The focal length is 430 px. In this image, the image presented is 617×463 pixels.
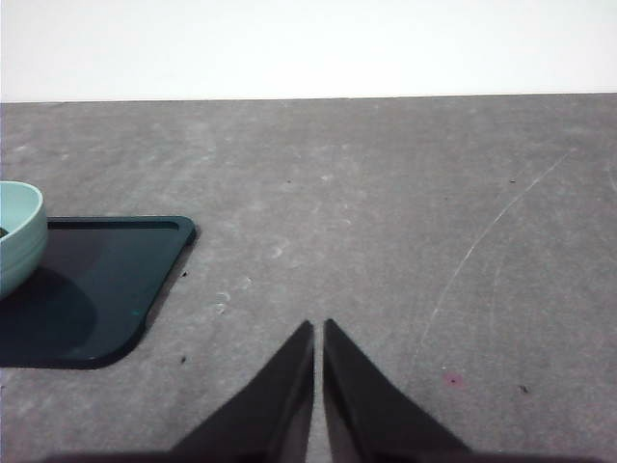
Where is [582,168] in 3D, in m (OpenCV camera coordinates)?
(0.273, -0.063, 0.447)

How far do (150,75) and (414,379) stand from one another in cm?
63.6

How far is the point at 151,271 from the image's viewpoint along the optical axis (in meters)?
0.333

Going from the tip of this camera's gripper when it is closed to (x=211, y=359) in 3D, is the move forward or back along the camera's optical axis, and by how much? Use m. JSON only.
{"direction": "forward", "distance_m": 0.140}

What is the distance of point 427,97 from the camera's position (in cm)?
66.7

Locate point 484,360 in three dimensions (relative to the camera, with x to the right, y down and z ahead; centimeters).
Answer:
(9.7, 7.5, 25.2)

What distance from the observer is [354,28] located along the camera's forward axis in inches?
24.61

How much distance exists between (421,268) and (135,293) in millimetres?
209

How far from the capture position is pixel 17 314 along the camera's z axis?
298mm

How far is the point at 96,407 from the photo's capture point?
0.238 m

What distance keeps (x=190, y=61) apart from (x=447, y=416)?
62.7 cm

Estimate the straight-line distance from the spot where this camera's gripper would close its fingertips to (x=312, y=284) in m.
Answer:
0.193

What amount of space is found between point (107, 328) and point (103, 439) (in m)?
0.079

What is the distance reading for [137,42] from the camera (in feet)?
2.175

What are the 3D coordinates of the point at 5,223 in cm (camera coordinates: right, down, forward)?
(-24.6, -0.5, 34.5)

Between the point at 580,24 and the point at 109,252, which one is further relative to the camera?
the point at 580,24

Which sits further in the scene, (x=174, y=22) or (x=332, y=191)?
(x=174, y=22)

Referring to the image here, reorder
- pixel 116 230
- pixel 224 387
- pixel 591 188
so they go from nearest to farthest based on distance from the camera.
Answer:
pixel 224 387
pixel 116 230
pixel 591 188

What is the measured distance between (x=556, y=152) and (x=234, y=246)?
0.368 meters

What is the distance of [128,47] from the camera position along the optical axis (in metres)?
0.668

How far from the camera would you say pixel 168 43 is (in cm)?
66.0

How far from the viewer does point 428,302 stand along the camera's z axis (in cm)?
29.4

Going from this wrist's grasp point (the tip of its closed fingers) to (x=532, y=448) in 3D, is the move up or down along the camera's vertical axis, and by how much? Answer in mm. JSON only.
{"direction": "down", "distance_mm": 74}

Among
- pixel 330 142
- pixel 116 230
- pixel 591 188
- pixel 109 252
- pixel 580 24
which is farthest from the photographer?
pixel 580 24

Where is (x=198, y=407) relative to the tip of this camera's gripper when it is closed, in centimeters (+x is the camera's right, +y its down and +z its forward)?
(-6.5, 6.6, 11.2)

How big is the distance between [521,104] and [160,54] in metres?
0.539

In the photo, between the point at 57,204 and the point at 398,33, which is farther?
the point at 398,33
